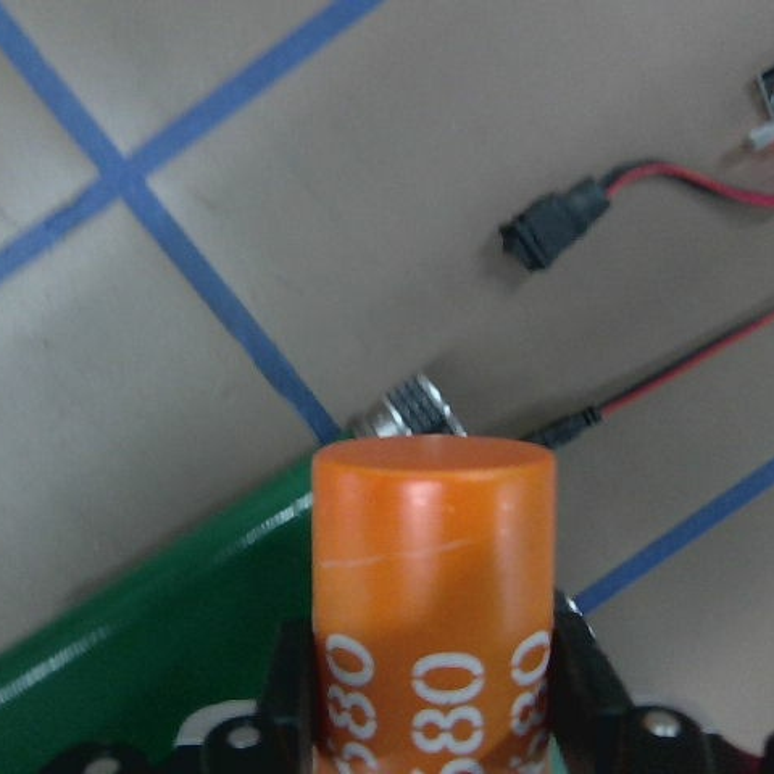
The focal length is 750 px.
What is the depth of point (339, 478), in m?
0.14
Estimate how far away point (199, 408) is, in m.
0.28
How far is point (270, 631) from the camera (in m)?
0.23
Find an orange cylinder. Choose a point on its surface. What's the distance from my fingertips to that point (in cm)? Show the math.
Where the fingertips would meet: pixel (426, 658), depth ≈ 16.0 cm
Orange cylinder: pixel (434, 524), depth ≈ 12.8 cm
Forward = object depth − fingertip depth = 12.8 − 16.0 = -3.2 cm
Right of the fingertips ≈ -0.1 cm
Down from the fingertips ≈ -3.4 cm
Total distance = √(forward² + right² + down²) = √((-3.2)² + (-0.1)² + (-3.4)²) = 4.7 cm
